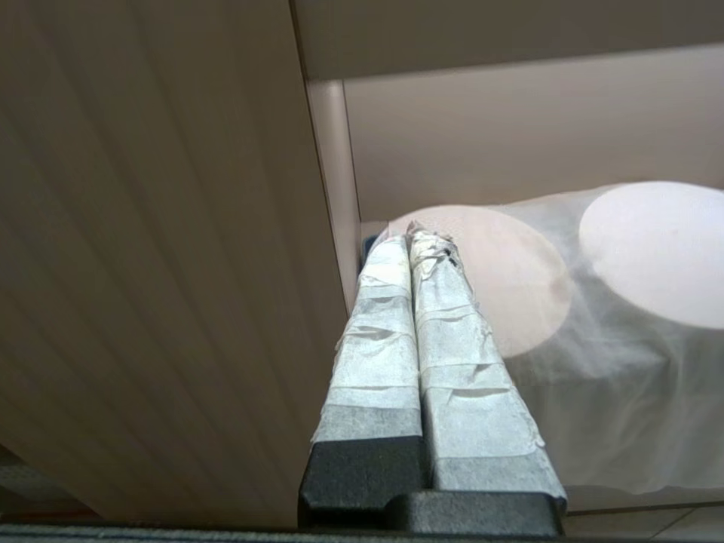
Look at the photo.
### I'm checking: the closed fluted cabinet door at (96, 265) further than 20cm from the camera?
yes

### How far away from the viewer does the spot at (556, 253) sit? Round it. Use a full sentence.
The camera sees the spot at (556, 253) at a depth of 59cm.

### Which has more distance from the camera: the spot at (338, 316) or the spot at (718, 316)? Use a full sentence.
Ranking the spot at (718, 316) and the spot at (338, 316) by depth, the farther comes out as the spot at (718, 316).

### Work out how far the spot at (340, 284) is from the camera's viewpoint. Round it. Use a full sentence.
From the viewpoint of this photo, the spot at (340, 284) is 36cm away.

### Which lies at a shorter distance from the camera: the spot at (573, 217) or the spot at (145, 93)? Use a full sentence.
Between the spot at (573, 217) and the spot at (145, 93), the one closer to the camera is the spot at (145, 93).

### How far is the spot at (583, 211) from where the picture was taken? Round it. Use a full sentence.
By my estimate, the spot at (583, 211) is 64cm from the camera.

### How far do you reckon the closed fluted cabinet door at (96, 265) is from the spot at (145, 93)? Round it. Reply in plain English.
Straight-line distance, the closed fluted cabinet door at (96, 265) to the spot at (145, 93): 14cm.

